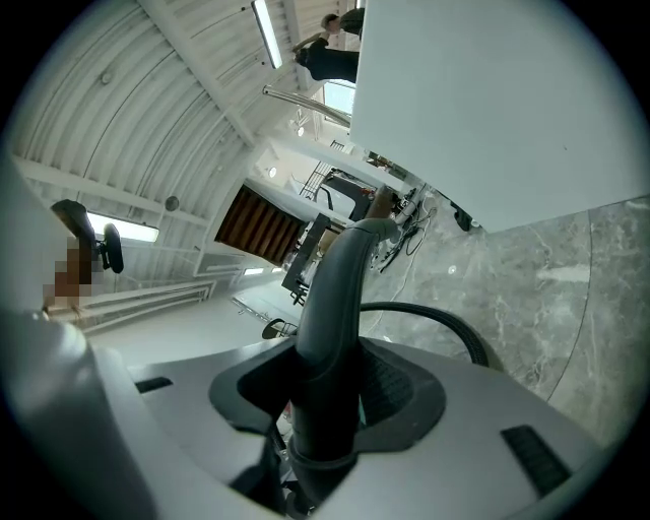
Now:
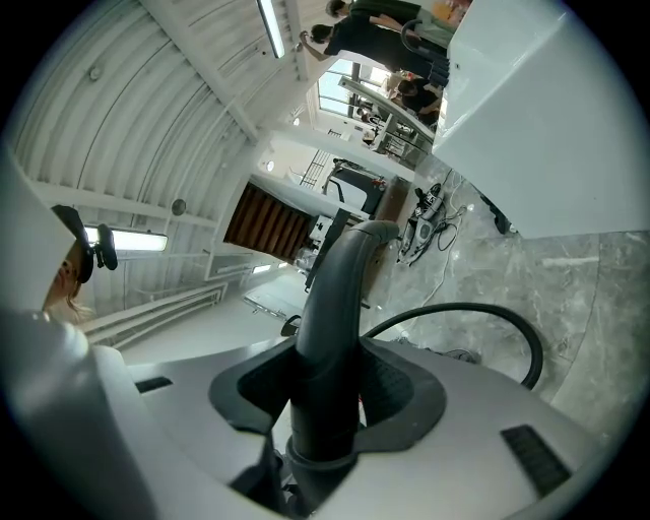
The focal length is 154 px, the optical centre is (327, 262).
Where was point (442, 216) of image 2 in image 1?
[414, 220]
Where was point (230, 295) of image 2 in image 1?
[218, 293]
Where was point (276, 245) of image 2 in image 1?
[267, 248]
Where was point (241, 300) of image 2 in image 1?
[229, 300]
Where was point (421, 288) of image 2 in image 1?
[386, 295]
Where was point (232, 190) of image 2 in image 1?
[225, 192]
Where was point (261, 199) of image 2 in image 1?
[255, 203]
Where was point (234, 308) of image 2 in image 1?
[221, 307]
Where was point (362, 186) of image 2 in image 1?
[350, 194]
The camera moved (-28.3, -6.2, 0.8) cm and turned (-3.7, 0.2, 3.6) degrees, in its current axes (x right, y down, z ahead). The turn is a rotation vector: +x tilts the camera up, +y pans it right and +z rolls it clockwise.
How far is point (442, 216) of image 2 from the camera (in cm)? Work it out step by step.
Match in image 1: (414, 220)
Lens distortion: too large to triangulate
Depth ≈ 107.2 cm
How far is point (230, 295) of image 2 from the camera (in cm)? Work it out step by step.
Match in image 1: (218, 293)
Lens distortion: too large to triangulate
Depth ≈ 347.7 cm
